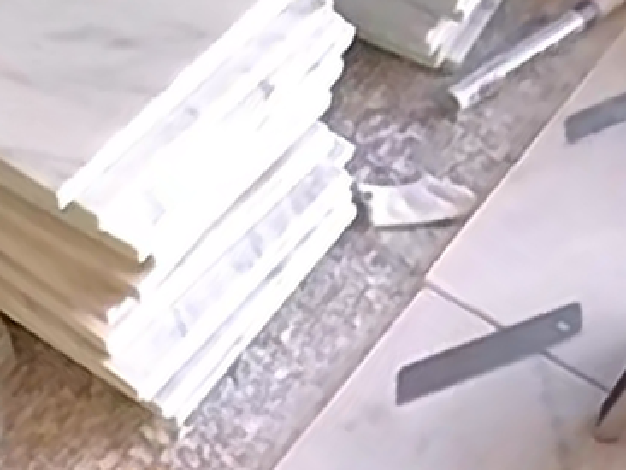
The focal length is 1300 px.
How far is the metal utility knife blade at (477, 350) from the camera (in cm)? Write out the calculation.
Edge pixels: (394, 388), (582, 319)
True size: about 9.3 cm
Apparent size = sqrt((582 - 394)^2 + (388 - 319)^2) = 200 px
Depth = focal length * true size / apparent size = 1300 * 9.3 / 200 = 60.5 cm
